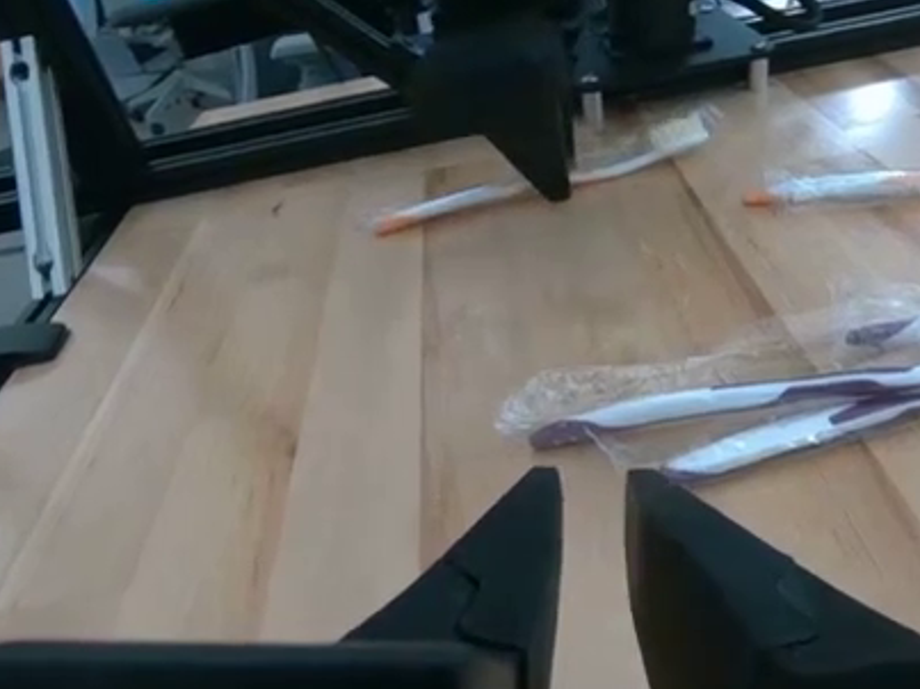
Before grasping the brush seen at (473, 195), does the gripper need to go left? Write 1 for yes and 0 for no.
1
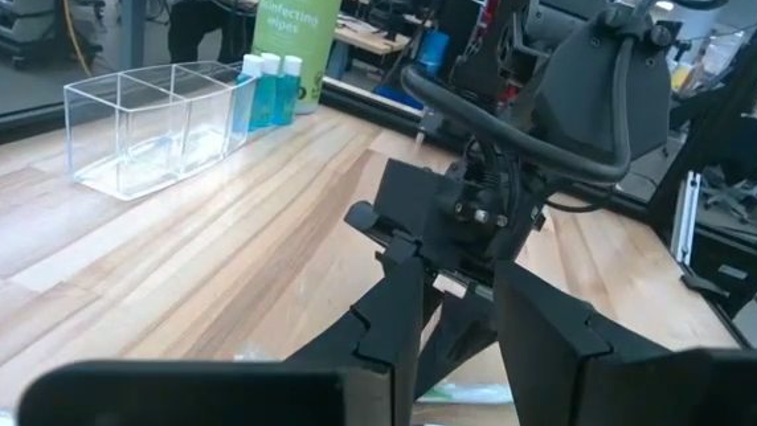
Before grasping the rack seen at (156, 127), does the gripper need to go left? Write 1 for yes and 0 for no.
1
